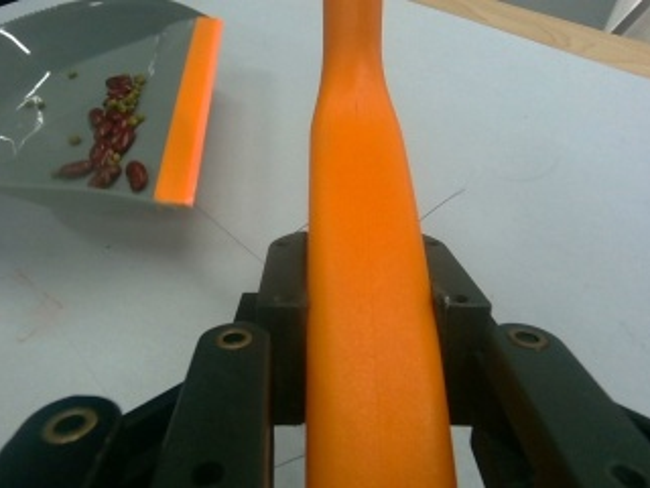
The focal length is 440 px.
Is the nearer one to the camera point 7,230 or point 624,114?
point 7,230

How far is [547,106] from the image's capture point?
0.30 metres

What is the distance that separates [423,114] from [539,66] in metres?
0.11

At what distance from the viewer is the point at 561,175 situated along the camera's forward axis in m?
0.26

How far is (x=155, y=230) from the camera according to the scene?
243 millimetres

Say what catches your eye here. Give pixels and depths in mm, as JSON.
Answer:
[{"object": "dustpan", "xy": [15, 112], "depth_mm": 266}, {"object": "brush handle", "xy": [368, 283], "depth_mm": 82}]

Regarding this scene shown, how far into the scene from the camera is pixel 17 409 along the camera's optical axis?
18.1cm

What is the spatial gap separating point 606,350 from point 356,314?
0.543 ft

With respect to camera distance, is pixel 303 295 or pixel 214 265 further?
pixel 214 265

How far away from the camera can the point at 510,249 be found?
0.23m

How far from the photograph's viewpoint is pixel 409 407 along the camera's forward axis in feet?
0.23

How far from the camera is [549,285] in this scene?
0.21 m

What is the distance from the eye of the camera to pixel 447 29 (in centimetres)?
37.8

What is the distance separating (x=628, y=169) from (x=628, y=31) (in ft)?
5.57

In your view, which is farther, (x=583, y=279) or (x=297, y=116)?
(x=297, y=116)

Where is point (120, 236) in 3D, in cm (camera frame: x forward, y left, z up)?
(24.1, 11.3, 0.4)

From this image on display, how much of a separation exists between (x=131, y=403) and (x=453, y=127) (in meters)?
0.25

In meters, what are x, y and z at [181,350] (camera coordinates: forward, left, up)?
(0.196, 0.064, -0.048)
